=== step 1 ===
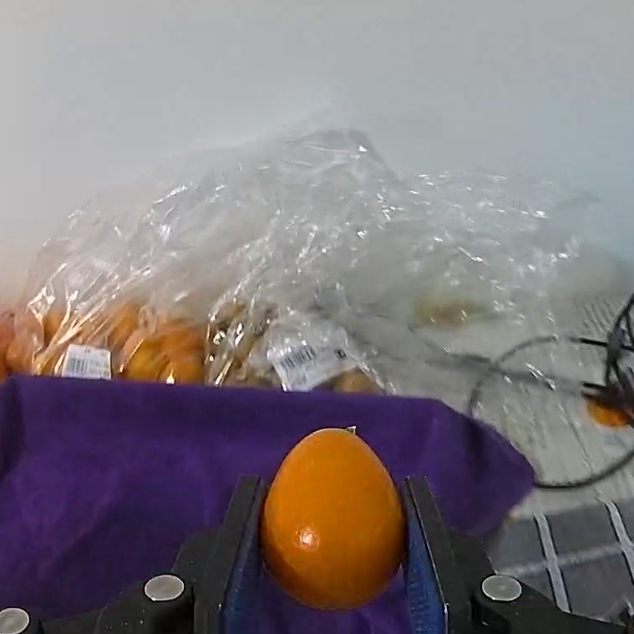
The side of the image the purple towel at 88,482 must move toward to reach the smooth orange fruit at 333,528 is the right.
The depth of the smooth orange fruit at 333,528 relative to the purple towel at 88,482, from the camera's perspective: closer.
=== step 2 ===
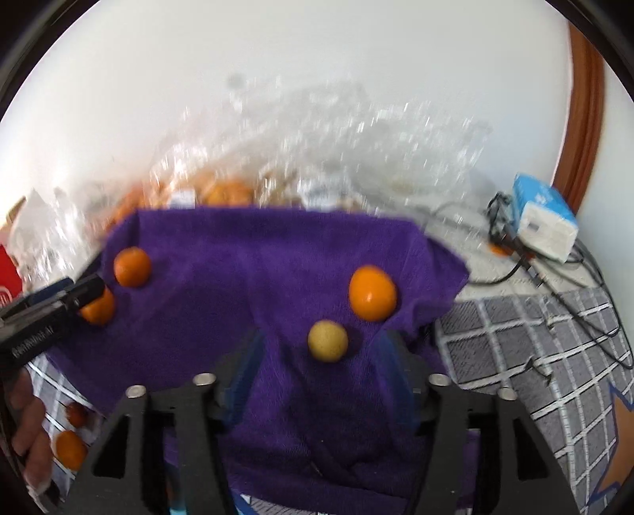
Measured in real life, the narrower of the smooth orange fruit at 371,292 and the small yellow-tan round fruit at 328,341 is the small yellow-tan round fruit.
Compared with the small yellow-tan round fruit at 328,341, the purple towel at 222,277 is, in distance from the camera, farther.
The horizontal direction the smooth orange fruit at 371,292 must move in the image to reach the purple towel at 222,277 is left.
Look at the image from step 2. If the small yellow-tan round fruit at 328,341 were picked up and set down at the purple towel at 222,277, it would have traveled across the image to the left.
